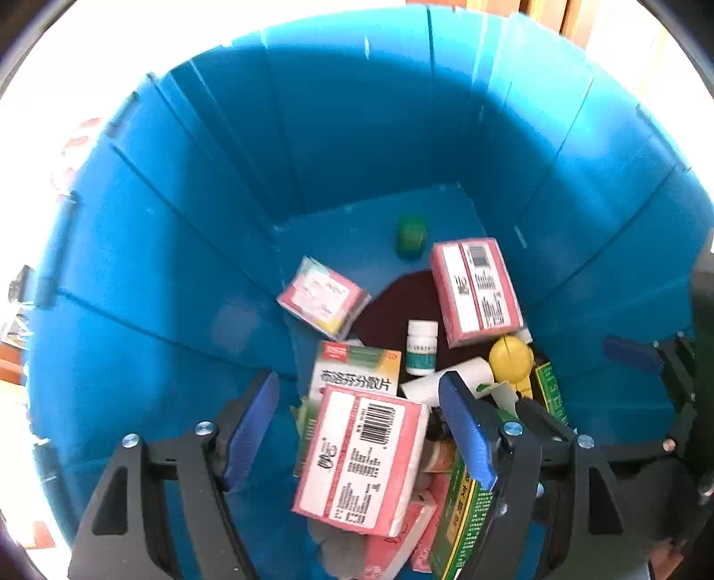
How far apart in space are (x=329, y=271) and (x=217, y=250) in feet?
0.46

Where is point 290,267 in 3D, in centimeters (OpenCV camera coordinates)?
(-8.6, -4.5, 35.7)

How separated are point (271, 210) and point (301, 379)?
0.23m

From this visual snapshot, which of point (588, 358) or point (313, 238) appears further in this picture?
point (313, 238)

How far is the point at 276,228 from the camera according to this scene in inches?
14.95

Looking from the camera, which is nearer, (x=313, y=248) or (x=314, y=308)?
(x=314, y=308)

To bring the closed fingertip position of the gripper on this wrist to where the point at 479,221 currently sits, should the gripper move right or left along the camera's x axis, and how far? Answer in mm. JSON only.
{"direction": "right", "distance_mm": 176}

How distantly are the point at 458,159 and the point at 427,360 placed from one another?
27.7 cm

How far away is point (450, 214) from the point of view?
0.36m

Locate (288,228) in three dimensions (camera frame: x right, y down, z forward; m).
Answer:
(-0.096, -0.105, 0.378)

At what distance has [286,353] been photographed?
12.10 inches

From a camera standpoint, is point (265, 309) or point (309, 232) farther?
point (309, 232)

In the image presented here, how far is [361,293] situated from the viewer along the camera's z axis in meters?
0.32

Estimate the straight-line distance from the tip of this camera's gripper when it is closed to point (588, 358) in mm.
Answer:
236

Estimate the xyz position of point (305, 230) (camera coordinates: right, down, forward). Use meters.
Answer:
(-0.070, -0.099, 0.374)

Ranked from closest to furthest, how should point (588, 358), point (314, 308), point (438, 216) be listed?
point (588, 358) → point (314, 308) → point (438, 216)

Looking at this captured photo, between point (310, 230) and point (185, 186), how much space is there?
0.693 feet

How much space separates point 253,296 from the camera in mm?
267

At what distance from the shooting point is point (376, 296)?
33.3 centimetres

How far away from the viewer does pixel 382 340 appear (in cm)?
31.1

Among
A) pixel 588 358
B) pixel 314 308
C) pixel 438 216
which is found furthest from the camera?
pixel 438 216

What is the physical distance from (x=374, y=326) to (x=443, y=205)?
204 millimetres

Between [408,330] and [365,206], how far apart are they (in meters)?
0.19

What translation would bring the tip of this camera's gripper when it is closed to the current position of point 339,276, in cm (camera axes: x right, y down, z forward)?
(-1.9, -6.3, 18.8)

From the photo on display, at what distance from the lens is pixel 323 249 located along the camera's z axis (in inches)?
14.24

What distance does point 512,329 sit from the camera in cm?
25.8
